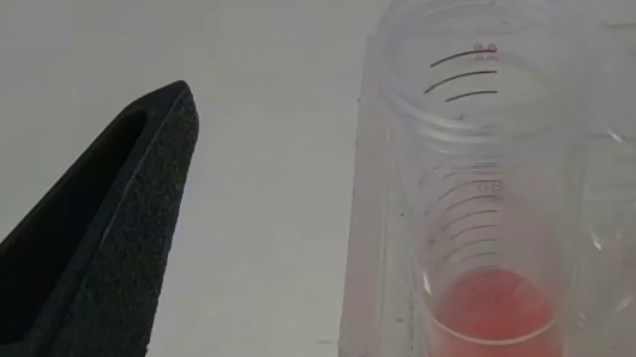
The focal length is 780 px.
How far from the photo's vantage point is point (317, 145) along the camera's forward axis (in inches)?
10.07

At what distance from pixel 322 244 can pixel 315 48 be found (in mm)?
80

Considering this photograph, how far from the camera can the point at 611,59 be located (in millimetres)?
251

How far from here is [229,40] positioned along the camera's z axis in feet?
0.953

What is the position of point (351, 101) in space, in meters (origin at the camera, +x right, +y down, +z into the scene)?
(0.012, -0.026, 0.263)

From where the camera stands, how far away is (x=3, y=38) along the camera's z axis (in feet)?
1.026

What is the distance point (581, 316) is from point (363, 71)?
114 mm

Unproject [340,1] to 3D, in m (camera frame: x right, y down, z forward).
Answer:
(0.009, -0.067, 0.291)

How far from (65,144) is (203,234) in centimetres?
6.5

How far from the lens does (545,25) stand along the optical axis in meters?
0.266

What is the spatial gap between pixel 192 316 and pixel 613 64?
15.7 centimetres

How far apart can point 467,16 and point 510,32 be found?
0.018 meters

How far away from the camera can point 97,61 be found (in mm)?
296

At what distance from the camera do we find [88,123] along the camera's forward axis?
0.918ft

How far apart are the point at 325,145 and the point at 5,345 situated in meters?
0.181

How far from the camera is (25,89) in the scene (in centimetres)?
29.5

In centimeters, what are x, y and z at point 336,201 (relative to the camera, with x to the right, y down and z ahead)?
(0.7, 0.7, 24.3)

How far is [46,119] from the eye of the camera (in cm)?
28.4
